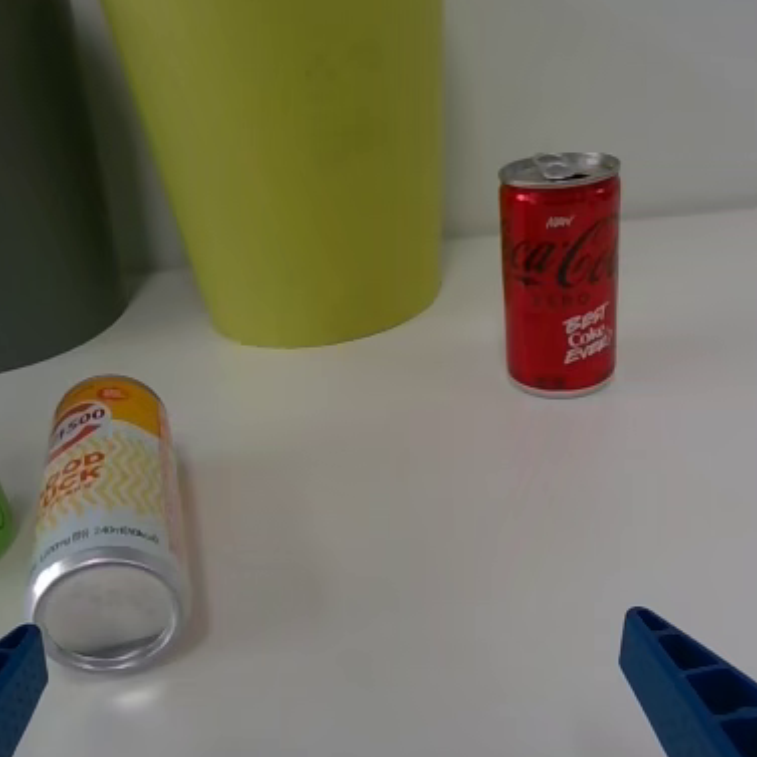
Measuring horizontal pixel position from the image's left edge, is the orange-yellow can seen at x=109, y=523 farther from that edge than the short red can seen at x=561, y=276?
no
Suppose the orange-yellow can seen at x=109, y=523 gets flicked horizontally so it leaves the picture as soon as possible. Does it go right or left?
left
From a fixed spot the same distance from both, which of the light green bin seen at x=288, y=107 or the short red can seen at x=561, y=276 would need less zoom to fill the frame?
the light green bin
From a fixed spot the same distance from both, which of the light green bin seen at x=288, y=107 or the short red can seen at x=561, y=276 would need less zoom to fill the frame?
the light green bin
